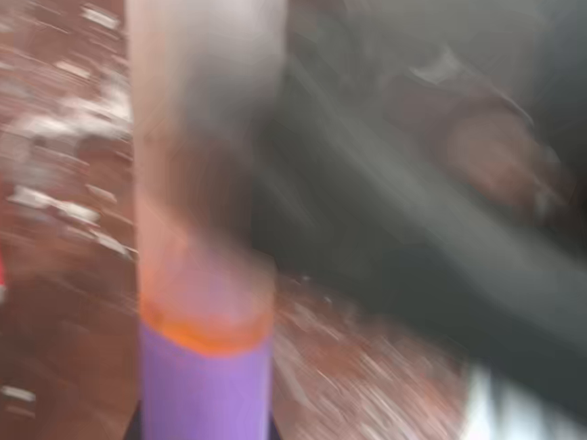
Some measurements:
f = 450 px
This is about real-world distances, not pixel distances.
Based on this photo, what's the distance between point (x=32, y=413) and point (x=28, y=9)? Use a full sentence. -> Taking depth into account, point (x=32, y=413) and point (x=28, y=9) are 23.2 cm apart.
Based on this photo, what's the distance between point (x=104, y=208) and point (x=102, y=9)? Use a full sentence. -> Taking depth into account, point (x=104, y=208) and point (x=102, y=9) are 15.0 cm apart.
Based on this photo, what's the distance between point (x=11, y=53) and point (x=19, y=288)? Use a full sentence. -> Taking depth into account, point (x=11, y=53) and point (x=19, y=288) are 14.3 cm apart.
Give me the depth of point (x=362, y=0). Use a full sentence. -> The estimated depth of point (x=362, y=0) from the camera is 41.8 cm.
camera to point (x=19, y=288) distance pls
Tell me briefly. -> From the lens, point (x=19, y=288) is about 20.1 cm away.
